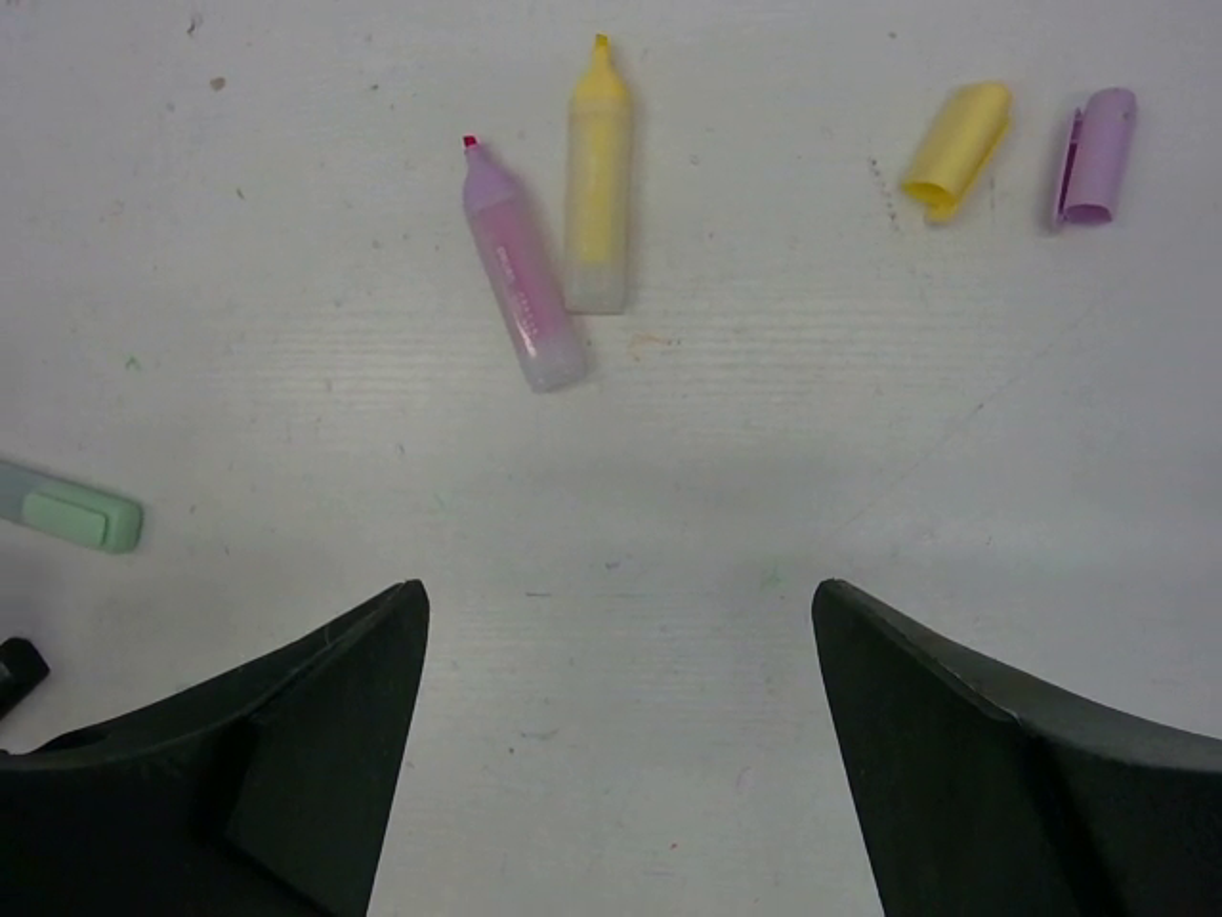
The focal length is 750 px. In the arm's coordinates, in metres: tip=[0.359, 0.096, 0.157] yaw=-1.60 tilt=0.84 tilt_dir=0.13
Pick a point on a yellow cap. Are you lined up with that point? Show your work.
Yellow cap: at (969, 128)
Going straight down, the gripper lands at: (687, 500)
Error right in the picture ~ 0.096 m
Error up in the picture ~ 0.128 m
Picture right, in the arm's axes = (cos(yaw), sin(yaw)) = (cos(-1.60), sin(-1.60)) = (-0.029, -1.000)
Picture up, in the arm's axes = (-sin(yaw), cos(yaw)) = (1.000, -0.029)
Move = error right * picture right + error up * picture up = 0.096 * (-0.029, -1.000) + 0.128 * (1.000, -0.029) = (0.125, -0.100) m
Target = tip + move = (0.359, 0.096) + (0.125, -0.100) = (0.484, -0.004) m
Distance to move = sqrt(0.125**2 + (-0.100)**2) = 0.160 m
Lined up (within 0.02 m)? 0.160 >= 0.02, so no
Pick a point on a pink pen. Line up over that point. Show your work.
Pink pen: at (548, 352)
Going straight down, the gripper lands at: (687, 500)
Error right in the picture ~ -0.053 m
Error up in the picture ~ 0.056 m
Picture right, in the arm's axes = (cos(yaw), sin(yaw)) = (cos(-1.60), sin(-1.60)) = (-0.029, -1.000)
Picture up, in the arm's axes = (-sin(yaw), cos(yaw)) = (1.000, -0.029)
Move = error right * picture right + error up * picture up = -0.053 * (-0.029, -1.000) + 0.056 * (1.000, -0.029) = (0.058, 0.051) m
Target = tip + move = (0.359, 0.096) + (0.058, 0.051) = (0.417, 0.147) m
Distance to move = sqrt(0.058**2 + 0.051**2) = 0.077 m
Lined up before the move (within 0.02 m)? 0.077 >= 0.02, so no
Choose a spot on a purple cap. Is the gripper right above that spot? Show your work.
Purple cap: at (1100, 132)
Going straight down, the gripper lands at: (687, 500)
Error right in the picture ~ 0.139 m
Error up in the picture ~ 0.125 m
Picture right, in the arm's axes = (cos(yaw), sin(yaw)) = (cos(-1.60), sin(-1.60)) = (-0.029, -1.000)
Picture up, in the arm's axes = (-sin(yaw), cos(yaw)) = (1.000, -0.029)
Move = error right * picture right + error up * picture up = 0.139 * (-0.029, -1.000) + 0.125 * (1.000, -0.029) = (0.121, -0.143) m
Target = tip + move = (0.359, 0.096) + (0.121, -0.143) = (0.480, -0.047) m
Distance to move = sqrt(0.121**2 + (-0.143)**2) = 0.187 m
Lined up (within 0.02 m)? 0.187 >= 0.02, so no
